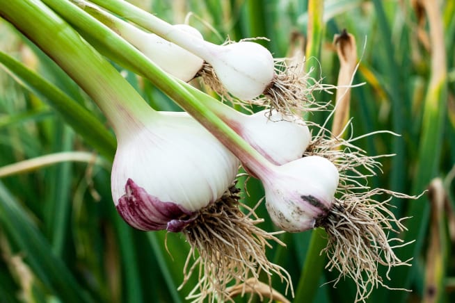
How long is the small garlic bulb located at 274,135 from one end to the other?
Probably 0.042 m.
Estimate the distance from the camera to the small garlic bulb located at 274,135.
About 0.417 m.
